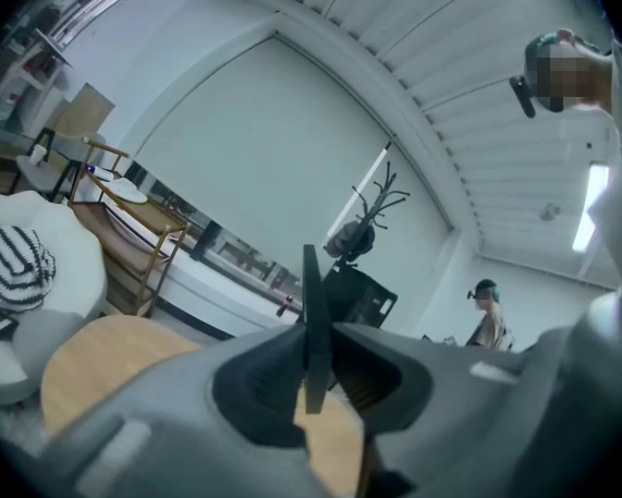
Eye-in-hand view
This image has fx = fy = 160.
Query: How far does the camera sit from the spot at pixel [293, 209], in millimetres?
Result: 1307 millimetres
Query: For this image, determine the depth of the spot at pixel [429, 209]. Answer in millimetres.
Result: 1886 millimetres
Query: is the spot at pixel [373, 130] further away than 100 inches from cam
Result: no
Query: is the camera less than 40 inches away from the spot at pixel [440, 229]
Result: no
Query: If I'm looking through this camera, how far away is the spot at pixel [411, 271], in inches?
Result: 76.2 inches
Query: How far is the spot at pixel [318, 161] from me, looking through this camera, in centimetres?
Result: 129.8 centimetres
